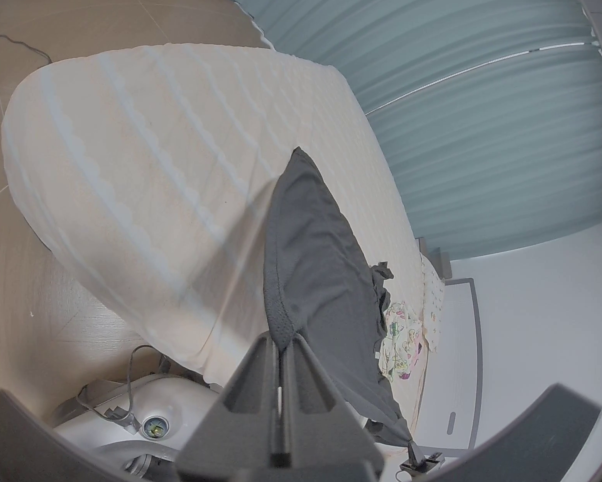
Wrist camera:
> For this image, determine the depth of the point at (107, 274). Round it. Say it as you would aloud.
fourteen centimetres
> Based on this photo, what's the distance between the point at (145, 99) and the point at (304, 54)? Round it. Say it as you would aloud.
one hundred seventy-five centimetres
> Find the depth of the point at (304, 54). Round it. Say it as you would aloud.
one hundred twenty-six centimetres
> Next: the point at (444, 206) or the point at (146, 253), which is closer to the camera?
the point at (146, 253)
> Find the real distance, not the image one, between the point at (232, 77) and the point at (107, 274). Round it. Say it as you would aloud.
thirty-seven centimetres
> Depth reading at the point at (232, 77)? Round it. Say it as you would aloud.
twenty-nine centimetres
